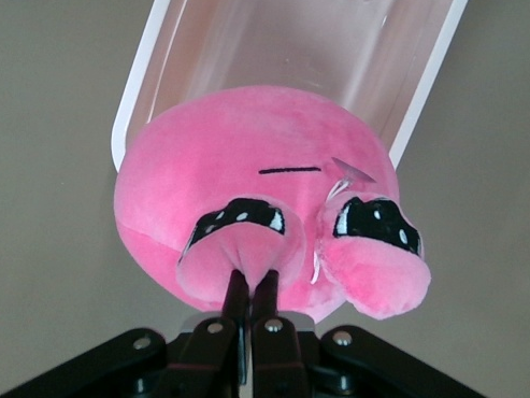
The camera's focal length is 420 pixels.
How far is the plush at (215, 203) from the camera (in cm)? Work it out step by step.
True span ≈ 14.9 cm
Opposite edges: (115, 203), (398, 203)
Span in pixels = 398 − 115 = 283 px
Depth = focal length × true span / span in pixels = 420 × 14.9 / 283 = 22.1 cm
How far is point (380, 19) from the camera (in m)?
0.478
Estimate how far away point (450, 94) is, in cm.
49.8
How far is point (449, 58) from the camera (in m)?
0.492
